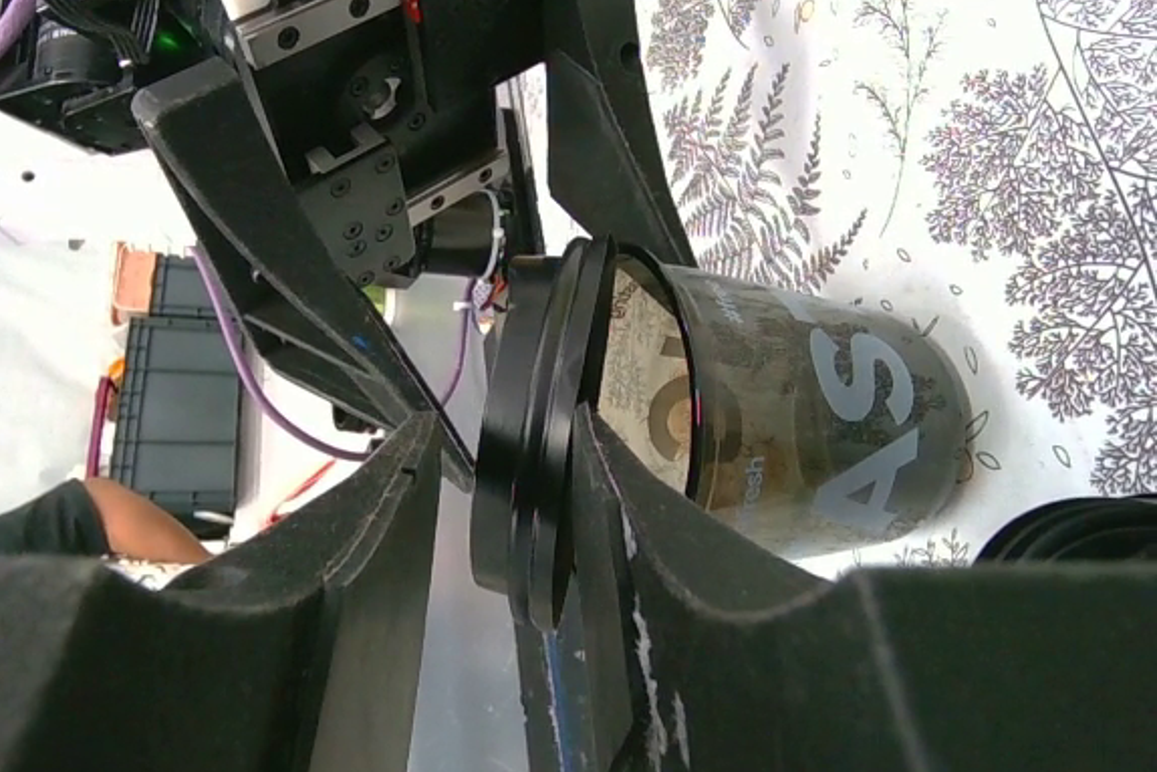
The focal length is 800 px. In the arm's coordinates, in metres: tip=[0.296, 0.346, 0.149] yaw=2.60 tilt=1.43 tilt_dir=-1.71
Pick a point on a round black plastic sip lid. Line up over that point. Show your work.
Round black plastic sip lid: pixel (559, 297)
Going straight down, the gripper lands at: (691, 437)
Gap right in the picture ~ 0.004 m
Gap up in the picture ~ 0.026 m
Picture right, in the arm's axes = (cos(yaw), sin(yaw)) = (cos(2.60), sin(2.60)) = (-0.857, 0.516)
Picture up, in the arm's axes = (-sin(yaw), cos(yaw)) = (-0.516, -0.857)
Move = gap right * picture right + gap up * picture up = 0.004 * (-0.857, 0.516) + 0.026 * (-0.516, -0.857) = (-0.017, -0.020) m
Target = tip + move = (0.296, 0.346) + (-0.017, -0.020) = (0.279, 0.326) m
Distance to move = sqrt((-0.017)**2 + (-0.020)**2) = 0.026 m
Lined up before the move (within 0.02 m)? 0.026 >= 0.02, so no
